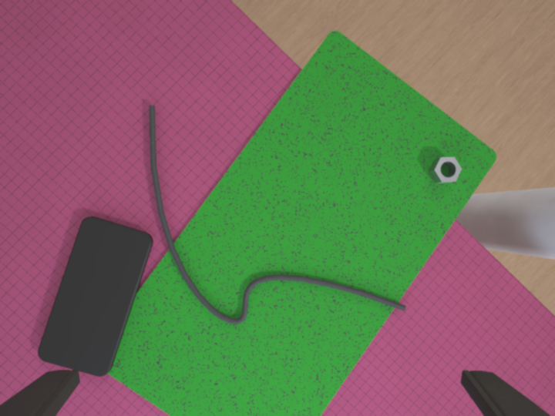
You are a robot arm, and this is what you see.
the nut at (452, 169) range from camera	382 millimetres
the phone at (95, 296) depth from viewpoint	351 millimetres
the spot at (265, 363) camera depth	371 millimetres
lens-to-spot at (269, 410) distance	370 millimetres
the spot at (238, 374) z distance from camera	368 millimetres
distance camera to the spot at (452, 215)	389 millimetres
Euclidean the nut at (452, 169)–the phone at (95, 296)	385 millimetres
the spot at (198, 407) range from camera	365 millimetres
